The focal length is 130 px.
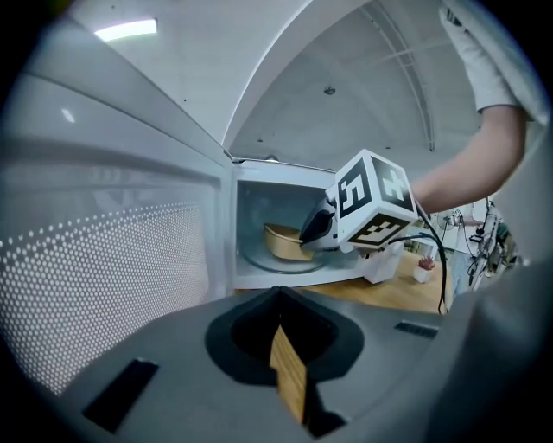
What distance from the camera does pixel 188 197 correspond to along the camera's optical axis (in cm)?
9.9

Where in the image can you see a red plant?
[424,265]

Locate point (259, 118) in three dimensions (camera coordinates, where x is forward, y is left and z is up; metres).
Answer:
(3.024, 0.469, 2.864)

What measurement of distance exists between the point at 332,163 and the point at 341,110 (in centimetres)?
299.7

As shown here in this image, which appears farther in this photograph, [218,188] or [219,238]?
[219,238]

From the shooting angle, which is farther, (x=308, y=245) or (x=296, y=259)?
(x=296, y=259)

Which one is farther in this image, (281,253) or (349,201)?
(281,253)

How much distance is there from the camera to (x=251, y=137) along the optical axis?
13.174ft

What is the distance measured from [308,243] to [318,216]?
51 mm

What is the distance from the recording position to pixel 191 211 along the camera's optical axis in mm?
106

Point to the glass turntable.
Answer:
(269, 262)

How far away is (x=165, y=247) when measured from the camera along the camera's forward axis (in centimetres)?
7.6

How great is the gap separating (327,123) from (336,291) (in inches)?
163.59

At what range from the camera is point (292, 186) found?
0.226m

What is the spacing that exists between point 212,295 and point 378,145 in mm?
5454

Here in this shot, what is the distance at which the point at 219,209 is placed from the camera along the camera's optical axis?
0.156m

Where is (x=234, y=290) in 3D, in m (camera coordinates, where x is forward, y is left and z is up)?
(0.228, 0.081, -0.133)

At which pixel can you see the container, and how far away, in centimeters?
(280, 242), 26.1 centimeters

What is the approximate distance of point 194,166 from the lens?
0.089 meters

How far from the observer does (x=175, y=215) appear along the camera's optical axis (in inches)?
3.37
